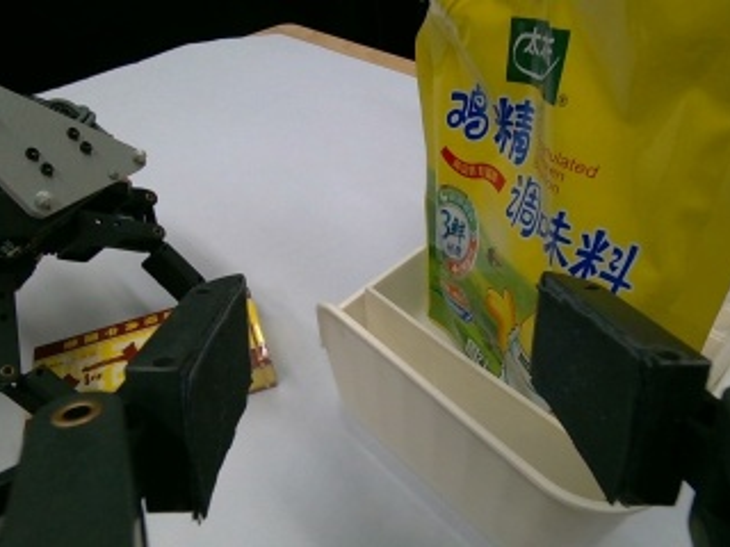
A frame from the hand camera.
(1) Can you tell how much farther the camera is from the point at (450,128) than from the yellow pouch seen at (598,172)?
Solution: Close to 2.7 inches.
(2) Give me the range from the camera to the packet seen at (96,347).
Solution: It's about 10.3 inches away.
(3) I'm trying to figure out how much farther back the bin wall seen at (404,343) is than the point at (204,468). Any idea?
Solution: About 6.4 inches.
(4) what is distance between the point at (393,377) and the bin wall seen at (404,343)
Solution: Roughly 2.3 inches in a straight line.
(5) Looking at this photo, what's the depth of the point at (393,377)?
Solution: 7.0 inches from the camera.
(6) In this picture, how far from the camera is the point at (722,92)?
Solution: I'd estimate 3.8 inches.
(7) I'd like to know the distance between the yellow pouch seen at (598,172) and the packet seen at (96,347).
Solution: It's about 9.9 inches.
